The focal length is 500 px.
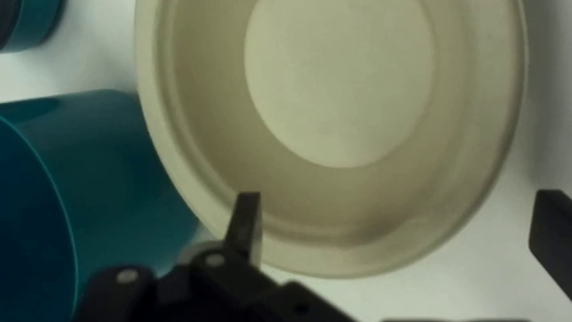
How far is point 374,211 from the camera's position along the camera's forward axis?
0.189m

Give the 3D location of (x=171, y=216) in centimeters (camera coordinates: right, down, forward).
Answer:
(-5.6, 2.7, 24.9)

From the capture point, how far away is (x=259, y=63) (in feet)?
0.734

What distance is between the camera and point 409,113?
192 millimetres

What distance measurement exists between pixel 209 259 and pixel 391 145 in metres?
0.107

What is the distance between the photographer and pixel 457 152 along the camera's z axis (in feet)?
0.511

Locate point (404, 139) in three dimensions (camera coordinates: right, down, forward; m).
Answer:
(0.047, -0.009, 0.196)

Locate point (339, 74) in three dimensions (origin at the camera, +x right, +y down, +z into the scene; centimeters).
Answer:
(2.2, -3.6, 20.5)

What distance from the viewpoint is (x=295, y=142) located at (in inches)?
8.82

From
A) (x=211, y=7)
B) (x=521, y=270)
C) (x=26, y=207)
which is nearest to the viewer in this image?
(x=521, y=270)

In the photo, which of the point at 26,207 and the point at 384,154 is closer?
the point at 384,154

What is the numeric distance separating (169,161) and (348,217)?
8.2 centimetres

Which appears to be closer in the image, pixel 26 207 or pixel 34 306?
pixel 34 306

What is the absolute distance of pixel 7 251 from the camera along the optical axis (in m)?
0.281

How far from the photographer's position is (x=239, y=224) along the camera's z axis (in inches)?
5.32

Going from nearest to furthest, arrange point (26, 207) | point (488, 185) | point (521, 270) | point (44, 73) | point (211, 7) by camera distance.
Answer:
1. point (488, 185)
2. point (521, 270)
3. point (211, 7)
4. point (26, 207)
5. point (44, 73)

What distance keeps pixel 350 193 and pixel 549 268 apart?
7.9cm

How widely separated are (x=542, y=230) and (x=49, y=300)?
238 mm

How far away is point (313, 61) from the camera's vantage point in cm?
20.9

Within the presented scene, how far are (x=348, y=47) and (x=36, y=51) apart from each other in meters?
0.220

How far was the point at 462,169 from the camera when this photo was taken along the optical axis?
0.154m

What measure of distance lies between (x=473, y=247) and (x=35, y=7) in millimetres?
256

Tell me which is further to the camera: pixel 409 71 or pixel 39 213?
pixel 39 213
